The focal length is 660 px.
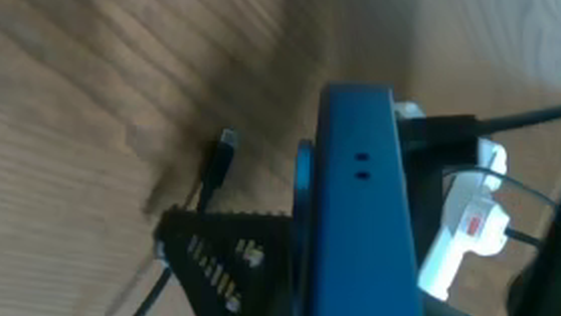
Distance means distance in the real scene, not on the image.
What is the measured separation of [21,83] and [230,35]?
10.7cm

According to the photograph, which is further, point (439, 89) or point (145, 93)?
point (439, 89)

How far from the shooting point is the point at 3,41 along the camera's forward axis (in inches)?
9.16

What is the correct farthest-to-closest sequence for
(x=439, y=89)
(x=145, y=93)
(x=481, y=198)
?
(x=481, y=198)
(x=439, y=89)
(x=145, y=93)

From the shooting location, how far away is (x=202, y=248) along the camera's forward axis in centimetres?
29.9

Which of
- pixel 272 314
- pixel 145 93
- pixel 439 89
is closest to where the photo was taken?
pixel 272 314

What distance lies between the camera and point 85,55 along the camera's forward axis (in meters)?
0.259

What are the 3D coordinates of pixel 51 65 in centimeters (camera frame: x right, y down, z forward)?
(-8.4, -3.4, 25.0)

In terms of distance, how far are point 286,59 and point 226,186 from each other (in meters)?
0.076

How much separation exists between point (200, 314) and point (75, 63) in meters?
0.113

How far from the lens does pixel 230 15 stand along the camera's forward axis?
0.313 m

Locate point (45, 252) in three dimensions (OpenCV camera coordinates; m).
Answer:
(-0.097, 0.039, 0.278)

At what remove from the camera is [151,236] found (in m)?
0.324

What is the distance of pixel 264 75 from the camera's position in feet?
1.147

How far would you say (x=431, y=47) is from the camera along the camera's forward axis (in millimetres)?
493

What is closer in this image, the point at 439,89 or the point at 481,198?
the point at 439,89

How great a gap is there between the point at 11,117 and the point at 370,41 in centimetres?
24.2

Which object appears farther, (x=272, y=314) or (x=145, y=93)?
(x=145, y=93)

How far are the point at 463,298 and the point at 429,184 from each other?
59.8 centimetres

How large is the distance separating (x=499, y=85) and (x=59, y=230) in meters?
0.488

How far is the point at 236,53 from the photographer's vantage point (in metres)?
0.325

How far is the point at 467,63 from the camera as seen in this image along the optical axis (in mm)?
557

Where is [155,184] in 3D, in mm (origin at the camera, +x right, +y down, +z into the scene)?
(-58, 12, 314)
